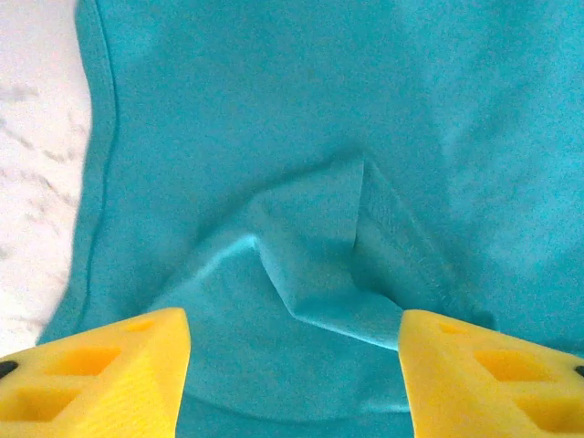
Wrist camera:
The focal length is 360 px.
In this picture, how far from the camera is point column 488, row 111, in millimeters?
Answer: Point column 488, row 111 sits about 170 millimeters away.
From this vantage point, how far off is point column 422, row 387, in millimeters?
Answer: Roughly 80 millimeters from the viewpoint.
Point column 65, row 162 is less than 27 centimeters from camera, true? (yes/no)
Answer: Yes
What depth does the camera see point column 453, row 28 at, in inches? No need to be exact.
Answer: Estimated at 6 inches.
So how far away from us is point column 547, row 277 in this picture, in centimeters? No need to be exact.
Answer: Point column 547, row 277 sits about 19 centimeters away.
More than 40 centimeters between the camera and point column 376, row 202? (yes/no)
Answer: No
